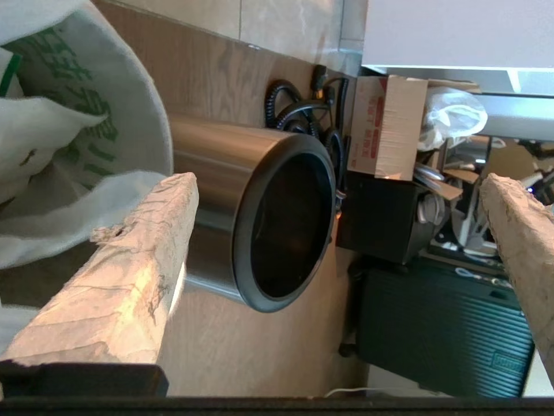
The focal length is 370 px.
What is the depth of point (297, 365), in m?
1.286
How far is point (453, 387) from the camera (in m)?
1.346
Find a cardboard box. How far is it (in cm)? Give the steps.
Pixel: (391, 97)
Edge pixels: (378, 177), (393, 75)
Span in the image = √((393 - 378)² + (177 - 75)²) = 103 px
Actual span ≈ 30.2 cm
Distance = focal length · actual span / span in the image = 370 · 30.2 / 103 = 108.5 cm
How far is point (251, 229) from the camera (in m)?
0.364
